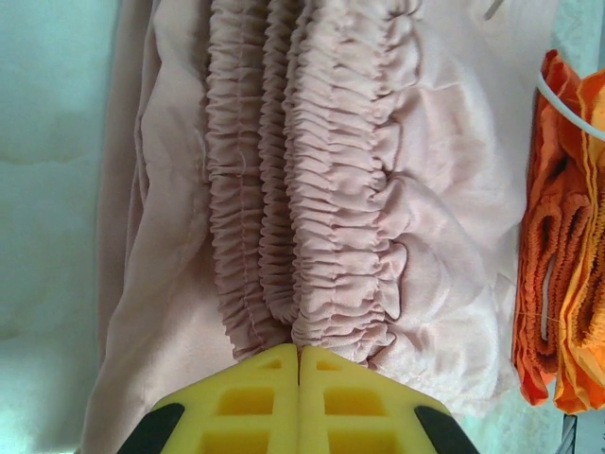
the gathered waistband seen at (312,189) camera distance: 10.0 cm
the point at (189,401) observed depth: 6.5 cm
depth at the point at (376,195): 11.3 cm
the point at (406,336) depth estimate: 12.6 cm
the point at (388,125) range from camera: 12.4 cm
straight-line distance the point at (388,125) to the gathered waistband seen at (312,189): 4.3 cm
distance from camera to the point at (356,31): 10.6 cm
